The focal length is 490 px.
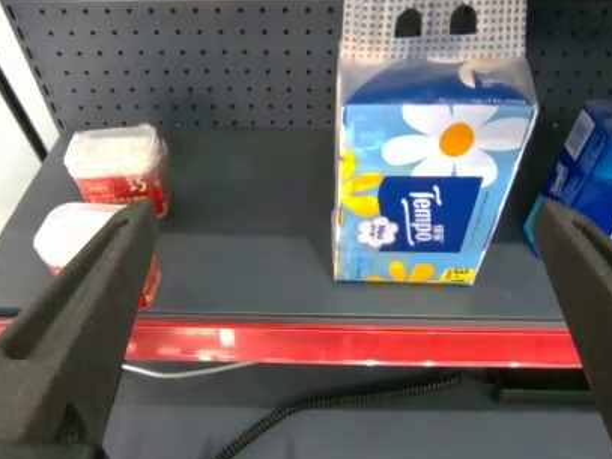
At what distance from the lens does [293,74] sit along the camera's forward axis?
0.60 meters

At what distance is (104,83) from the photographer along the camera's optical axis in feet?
2.00

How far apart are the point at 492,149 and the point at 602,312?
11.18 inches

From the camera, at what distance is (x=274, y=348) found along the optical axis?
1.508 ft

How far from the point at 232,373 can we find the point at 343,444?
0.22 m

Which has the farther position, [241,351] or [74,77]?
[74,77]

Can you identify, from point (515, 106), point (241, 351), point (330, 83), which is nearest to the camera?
point (515, 106)

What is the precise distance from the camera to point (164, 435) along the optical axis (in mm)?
776

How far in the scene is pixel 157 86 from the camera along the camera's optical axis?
61.1 cm

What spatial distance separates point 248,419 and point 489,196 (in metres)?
0.56

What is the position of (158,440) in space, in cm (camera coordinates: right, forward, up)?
(-22.9, 77.1, -32.9)

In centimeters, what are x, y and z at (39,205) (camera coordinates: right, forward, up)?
(-30.3, 56.5, 2.7)

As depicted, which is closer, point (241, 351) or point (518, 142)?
point (518, 142)

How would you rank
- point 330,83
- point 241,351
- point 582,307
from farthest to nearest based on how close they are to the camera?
point 330,83, point 241,351, point 582,307

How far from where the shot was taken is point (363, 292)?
473 millimetres

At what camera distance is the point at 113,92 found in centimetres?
61.6

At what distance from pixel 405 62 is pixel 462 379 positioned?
61.4 cm

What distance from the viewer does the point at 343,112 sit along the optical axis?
341mm

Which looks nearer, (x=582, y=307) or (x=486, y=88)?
(x=582, y=307)

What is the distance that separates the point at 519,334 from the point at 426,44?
0.884 ft

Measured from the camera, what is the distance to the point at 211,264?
50.1cm

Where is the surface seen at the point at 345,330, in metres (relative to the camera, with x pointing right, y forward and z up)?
(0.036, 0.449, -0.091)

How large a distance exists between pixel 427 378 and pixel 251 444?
11.97 inches
